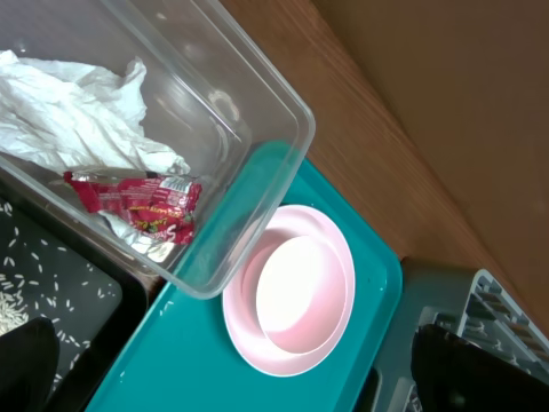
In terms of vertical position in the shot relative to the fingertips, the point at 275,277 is further up.
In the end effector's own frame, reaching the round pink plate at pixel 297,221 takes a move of 2.7 inches right, 5.1 inches down and 11.9 inches forward.
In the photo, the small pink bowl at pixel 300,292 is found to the right of the gripper.
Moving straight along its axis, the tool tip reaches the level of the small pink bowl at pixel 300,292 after 10.8 inches.
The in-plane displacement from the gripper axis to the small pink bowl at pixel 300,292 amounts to 2.9 inches right and 8.2 inches down.
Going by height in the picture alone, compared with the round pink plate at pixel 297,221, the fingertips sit lower.
